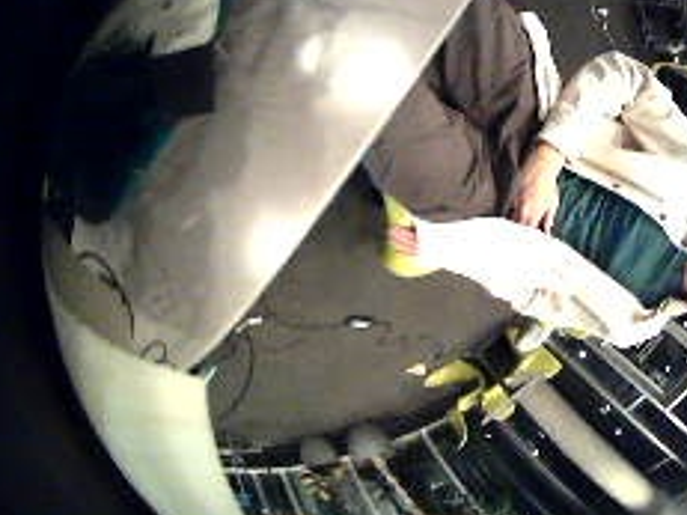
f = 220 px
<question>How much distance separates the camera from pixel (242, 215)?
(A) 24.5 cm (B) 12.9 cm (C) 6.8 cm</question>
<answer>B</answer>
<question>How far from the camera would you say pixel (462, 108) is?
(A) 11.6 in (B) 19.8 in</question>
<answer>A</answer>
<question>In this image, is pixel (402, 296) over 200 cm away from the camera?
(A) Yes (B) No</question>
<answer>B</answer>
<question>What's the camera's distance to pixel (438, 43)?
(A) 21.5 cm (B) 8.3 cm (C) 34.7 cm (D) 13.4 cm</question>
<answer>B</answer>
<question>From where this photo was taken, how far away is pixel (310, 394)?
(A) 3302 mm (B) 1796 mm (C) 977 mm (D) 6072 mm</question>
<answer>B</answer>
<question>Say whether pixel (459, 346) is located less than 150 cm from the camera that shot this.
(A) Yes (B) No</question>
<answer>B</answer>
